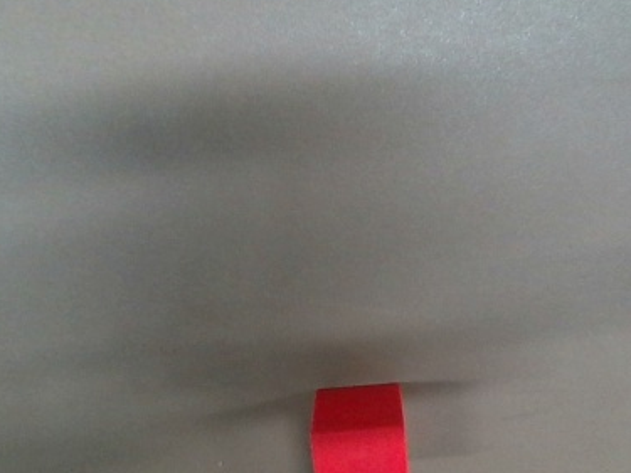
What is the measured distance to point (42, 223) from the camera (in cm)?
25.6

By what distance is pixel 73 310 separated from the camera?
0.26m

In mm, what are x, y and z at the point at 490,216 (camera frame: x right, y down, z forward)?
(67, -8, 244)

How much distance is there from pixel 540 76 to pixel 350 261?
3.83 inches

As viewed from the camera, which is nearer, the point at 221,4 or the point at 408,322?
the point at 221,4

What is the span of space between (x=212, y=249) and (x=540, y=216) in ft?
0.41

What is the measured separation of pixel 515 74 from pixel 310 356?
134 millimetres

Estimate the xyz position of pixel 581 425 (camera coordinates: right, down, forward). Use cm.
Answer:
(11.3, 8.0, 26.4)

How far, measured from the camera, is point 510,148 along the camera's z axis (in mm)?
237

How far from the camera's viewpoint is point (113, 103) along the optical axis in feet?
0.80

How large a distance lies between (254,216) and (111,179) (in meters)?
0.05

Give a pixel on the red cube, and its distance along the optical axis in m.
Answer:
(362, 446), 0.236 m

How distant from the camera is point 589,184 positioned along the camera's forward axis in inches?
9.40

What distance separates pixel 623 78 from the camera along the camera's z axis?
228 mm

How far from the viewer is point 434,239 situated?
248 millimetres

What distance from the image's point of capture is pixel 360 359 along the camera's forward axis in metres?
0.26
